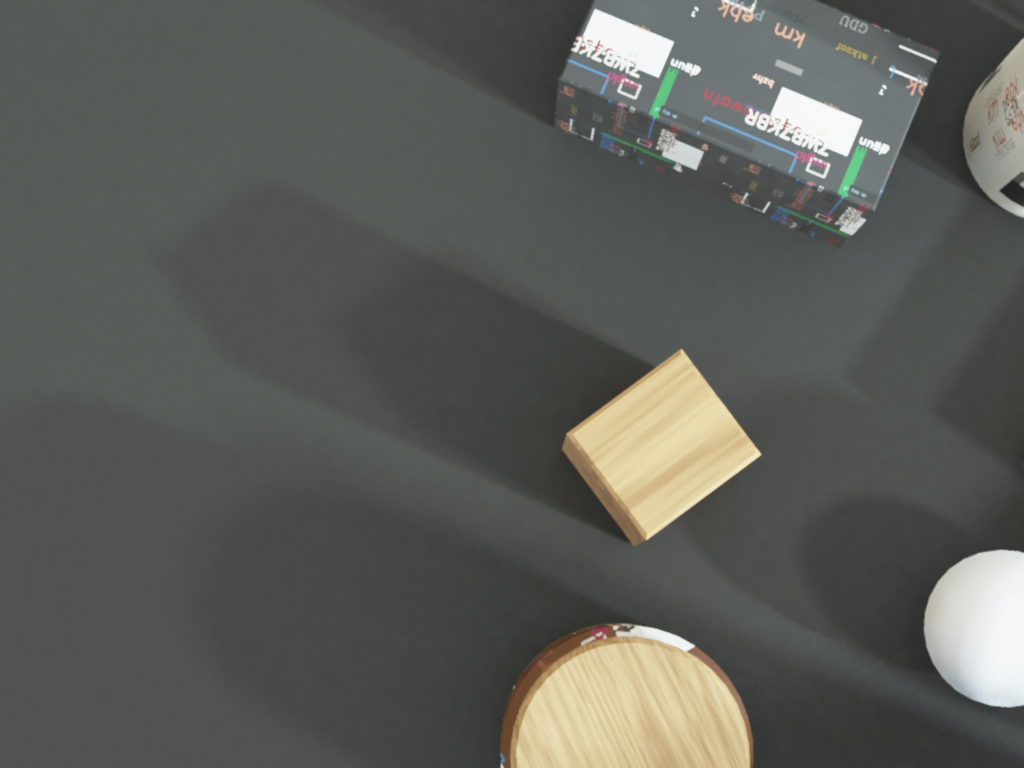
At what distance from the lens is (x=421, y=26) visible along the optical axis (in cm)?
77.4

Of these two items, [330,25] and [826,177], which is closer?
[826,177]

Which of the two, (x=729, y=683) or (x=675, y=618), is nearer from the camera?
(x=729, y=683)

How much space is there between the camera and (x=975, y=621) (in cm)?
69.7

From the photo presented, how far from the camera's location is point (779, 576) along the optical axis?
750 mm

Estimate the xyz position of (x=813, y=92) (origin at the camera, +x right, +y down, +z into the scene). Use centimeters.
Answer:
(10.6, -10.3, 69.5)

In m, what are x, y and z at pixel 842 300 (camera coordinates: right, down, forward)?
(0.128, -0.032, 0.762)

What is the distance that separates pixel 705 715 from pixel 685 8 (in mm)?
247

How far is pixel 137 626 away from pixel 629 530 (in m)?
0.191

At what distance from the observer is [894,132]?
0.693m

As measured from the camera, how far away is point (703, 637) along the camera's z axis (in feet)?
2.454

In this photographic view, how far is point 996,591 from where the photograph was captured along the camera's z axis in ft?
2.289

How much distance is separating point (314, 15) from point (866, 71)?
22.0cm

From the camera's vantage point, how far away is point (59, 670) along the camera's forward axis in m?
0.747

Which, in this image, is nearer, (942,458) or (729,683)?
(729,683)

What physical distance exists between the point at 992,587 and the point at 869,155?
15.9 centimetres

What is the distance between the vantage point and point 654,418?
0.683 meters

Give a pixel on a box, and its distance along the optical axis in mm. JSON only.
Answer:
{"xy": [749, 102], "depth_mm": 694}
